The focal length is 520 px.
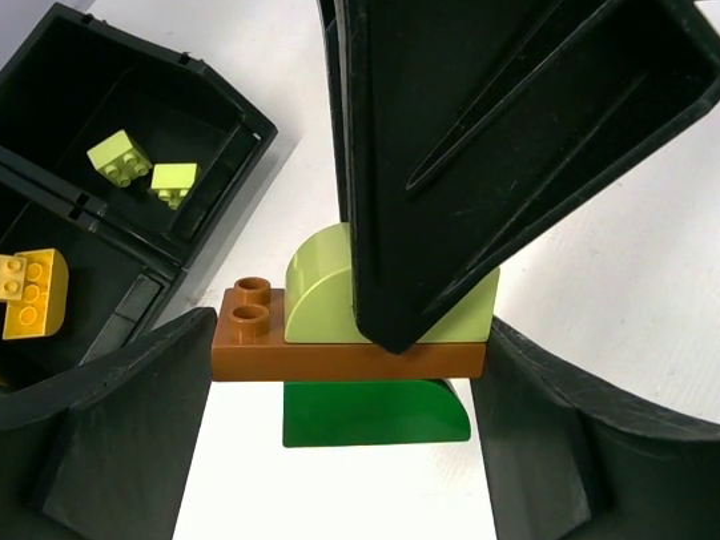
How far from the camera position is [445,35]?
83 mm

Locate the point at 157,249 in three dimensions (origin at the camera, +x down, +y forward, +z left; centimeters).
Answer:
(-1.3, 33.3, 13.0)

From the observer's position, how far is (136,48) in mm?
344

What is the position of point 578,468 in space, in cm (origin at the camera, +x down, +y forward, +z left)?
(2.8, 7.3, -3.1)

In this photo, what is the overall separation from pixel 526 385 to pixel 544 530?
0.02 metres

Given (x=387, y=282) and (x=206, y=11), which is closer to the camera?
(x=387, y=282)

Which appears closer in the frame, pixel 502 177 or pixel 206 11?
pixel 502 177

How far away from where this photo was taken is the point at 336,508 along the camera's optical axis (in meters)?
0.32

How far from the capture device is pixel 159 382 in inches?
4.27

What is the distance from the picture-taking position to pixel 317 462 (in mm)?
331

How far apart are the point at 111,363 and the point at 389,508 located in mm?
260

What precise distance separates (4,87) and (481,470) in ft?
1.34

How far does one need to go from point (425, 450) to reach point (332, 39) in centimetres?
26.7

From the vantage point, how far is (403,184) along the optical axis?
94 millimetres

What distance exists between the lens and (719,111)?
358mm

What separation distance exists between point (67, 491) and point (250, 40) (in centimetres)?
42.2

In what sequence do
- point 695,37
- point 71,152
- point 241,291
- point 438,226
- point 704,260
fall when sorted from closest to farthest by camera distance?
1. point 695,37
2. point 438,226
3. point 241,291
4. point 704,260
5. point 71,152

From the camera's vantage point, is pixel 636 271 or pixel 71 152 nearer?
pixel 636 271

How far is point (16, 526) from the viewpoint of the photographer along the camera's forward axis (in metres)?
0.07

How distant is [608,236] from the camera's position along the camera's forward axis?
0.34 meters

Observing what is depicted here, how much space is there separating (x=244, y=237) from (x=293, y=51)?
0.534ft

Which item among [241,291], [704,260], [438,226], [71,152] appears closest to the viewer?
[438,226]

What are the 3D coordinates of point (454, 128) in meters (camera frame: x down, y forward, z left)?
(-0.025, 0.090, -0.016)
